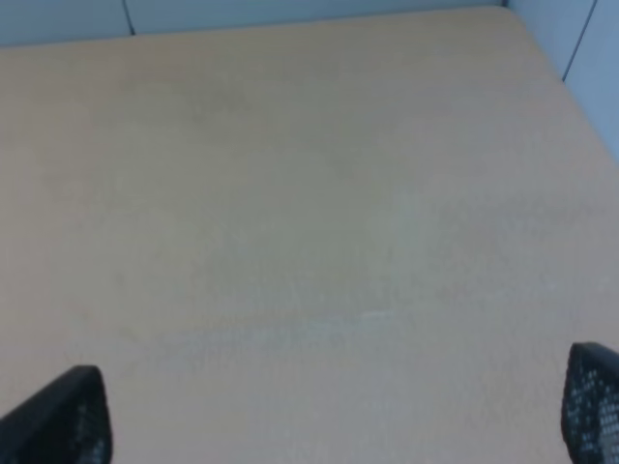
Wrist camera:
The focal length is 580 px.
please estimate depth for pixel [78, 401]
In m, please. About 0.103m from the camera.
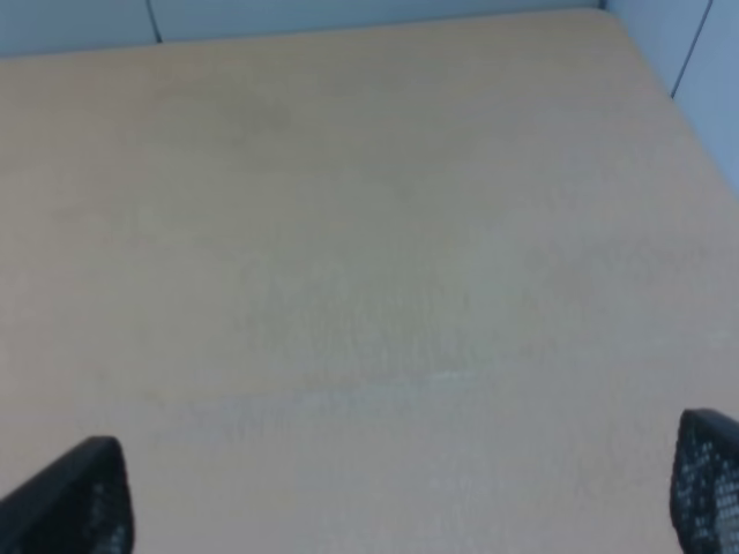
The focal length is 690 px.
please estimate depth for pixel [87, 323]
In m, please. About 0.449m from the camera.
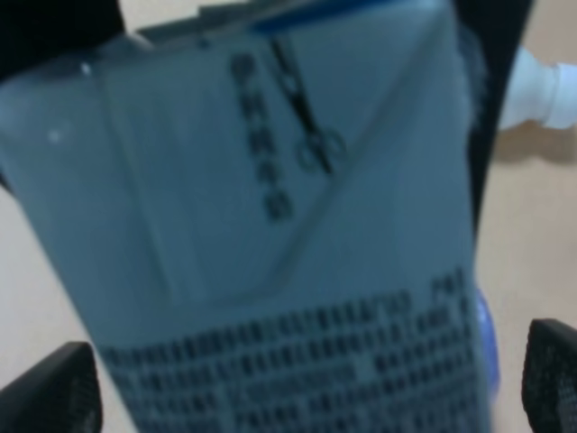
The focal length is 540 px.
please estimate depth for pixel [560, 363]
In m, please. About 0.106m from the camera.
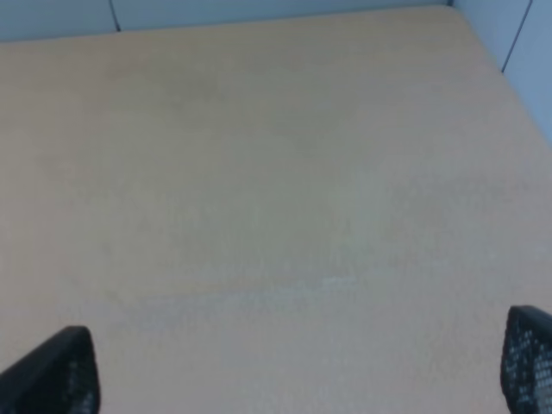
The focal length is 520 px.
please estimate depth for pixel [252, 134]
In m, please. About 0.536m from the camera.
